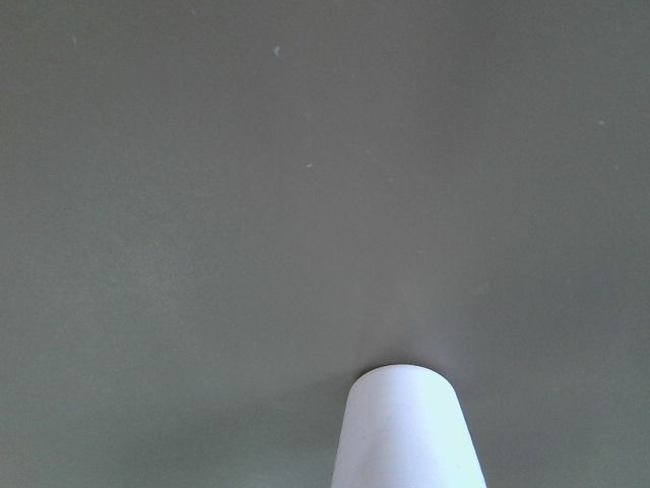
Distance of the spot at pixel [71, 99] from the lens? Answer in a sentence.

The distance between the lens and the spot at pixel [71, 99] is 7.2 inches.

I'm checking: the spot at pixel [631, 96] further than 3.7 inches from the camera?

Yes

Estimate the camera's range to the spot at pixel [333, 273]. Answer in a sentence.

In camera coordinates, the spot at pixel [333, 273] has a depth of 8.7 inches.

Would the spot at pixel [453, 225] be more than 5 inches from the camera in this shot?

Yes

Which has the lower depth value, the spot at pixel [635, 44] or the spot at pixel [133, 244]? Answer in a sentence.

Between the spot at pixel [635, 44] and the spot at pixel [133, 244], the one closer to the camera is the spot at pixel [635, 44].

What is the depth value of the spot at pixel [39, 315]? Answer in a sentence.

The camera sees the spot at pixel [39, 315] at a depth of 10.0 inches.

